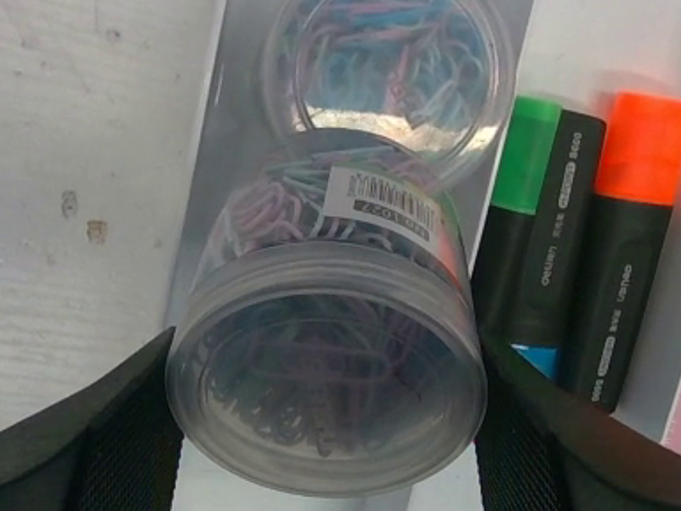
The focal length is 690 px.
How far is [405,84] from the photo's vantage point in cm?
17.1

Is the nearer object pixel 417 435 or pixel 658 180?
pixel 417 435

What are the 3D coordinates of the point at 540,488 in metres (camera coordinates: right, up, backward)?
(0.026, -0.031, -0.089)

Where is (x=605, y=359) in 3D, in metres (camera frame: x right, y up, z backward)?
(0.087, -0.034, -0.222)

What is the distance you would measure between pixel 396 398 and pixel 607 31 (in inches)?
5.87

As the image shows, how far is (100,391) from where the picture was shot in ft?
0.346

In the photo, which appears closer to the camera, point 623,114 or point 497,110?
point 497,110

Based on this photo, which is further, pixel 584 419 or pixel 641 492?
pixel 584 419

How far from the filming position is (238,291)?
115mm

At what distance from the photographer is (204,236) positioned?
20.8 cm

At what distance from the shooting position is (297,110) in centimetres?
17.4

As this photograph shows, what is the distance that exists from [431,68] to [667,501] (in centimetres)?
12.8

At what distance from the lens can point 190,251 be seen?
209mm

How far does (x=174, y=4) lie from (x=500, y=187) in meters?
0.105

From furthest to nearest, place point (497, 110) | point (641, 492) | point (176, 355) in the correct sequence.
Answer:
point (497, 110)
point (176, 355)
point (641, 492)

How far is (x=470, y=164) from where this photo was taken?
0.177 metres

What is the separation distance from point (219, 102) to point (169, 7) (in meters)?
0.029

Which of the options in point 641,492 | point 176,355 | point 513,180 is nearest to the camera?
point 641,492

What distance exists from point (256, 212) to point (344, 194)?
0.055ft

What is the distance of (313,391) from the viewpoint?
12.6 centimetres

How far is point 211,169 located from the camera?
204mm

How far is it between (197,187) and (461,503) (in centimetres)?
14.0

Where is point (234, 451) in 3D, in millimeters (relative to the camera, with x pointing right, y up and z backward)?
(-19, -36, -128)
